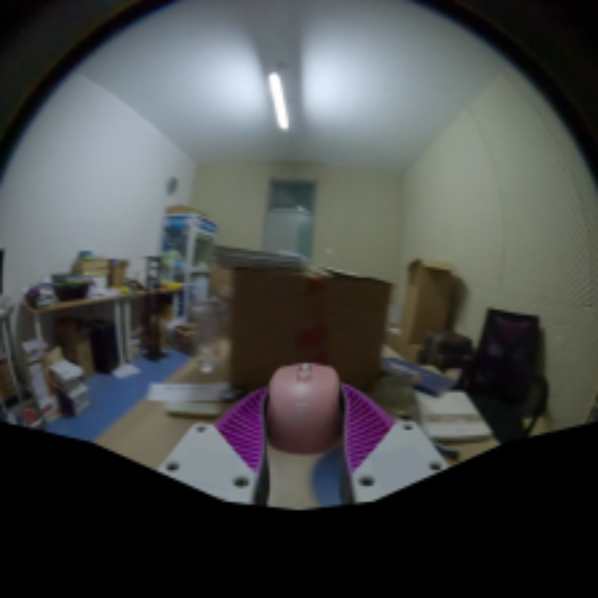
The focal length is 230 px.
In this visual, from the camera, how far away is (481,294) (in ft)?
5.199

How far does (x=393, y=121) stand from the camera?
2216mm

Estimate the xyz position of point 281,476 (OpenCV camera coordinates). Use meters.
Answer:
(-0.028, 0.278, 0.283)

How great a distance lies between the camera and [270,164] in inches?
151.33

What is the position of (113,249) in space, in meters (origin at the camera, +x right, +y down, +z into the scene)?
(-2.280, -0.597, 2.119)

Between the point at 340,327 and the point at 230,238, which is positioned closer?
the point at 340,327

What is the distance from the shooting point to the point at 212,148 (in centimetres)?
323.2

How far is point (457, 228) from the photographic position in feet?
6.622

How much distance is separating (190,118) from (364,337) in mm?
3588

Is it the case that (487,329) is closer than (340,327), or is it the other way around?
(340,327)

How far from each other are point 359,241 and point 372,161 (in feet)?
4.970

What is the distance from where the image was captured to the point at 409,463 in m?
0.064

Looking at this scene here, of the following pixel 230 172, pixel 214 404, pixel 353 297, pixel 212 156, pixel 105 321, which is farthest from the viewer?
pixel 230 172

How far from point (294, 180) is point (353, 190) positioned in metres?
1.076

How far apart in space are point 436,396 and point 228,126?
3.810 meters

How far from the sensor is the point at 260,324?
21.61 inches

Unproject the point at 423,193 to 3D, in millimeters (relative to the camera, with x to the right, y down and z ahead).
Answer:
(1862, -1578, 2901)

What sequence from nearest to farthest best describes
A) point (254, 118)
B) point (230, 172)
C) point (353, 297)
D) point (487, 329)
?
point (353, 297) → point (487, 329) → point (254, 118) → point (230, 172)

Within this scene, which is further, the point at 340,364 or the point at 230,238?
the point at 230,238

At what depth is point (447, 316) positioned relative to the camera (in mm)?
2177

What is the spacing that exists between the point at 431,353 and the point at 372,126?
2.939m

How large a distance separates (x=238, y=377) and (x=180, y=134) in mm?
3901

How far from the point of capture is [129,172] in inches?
80.50
